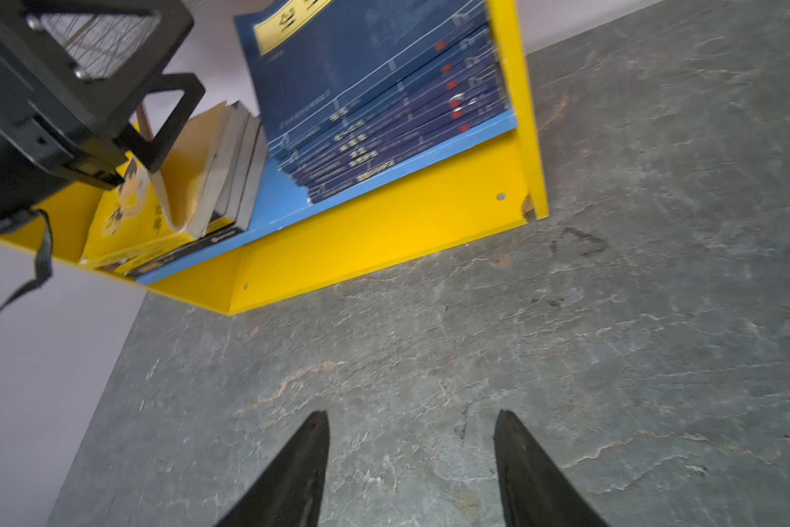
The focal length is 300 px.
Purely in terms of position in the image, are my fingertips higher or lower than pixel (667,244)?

lower

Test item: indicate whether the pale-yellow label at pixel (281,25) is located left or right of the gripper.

left

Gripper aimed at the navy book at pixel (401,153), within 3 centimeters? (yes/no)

no

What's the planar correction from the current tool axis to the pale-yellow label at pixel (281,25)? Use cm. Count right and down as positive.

(-10.4, -13.4)

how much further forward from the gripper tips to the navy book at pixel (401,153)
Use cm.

19.3

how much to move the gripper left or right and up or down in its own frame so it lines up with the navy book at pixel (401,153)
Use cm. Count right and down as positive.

(-0.7, -4.8)

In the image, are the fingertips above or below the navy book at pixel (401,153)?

below

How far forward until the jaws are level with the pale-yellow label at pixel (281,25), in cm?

22.9

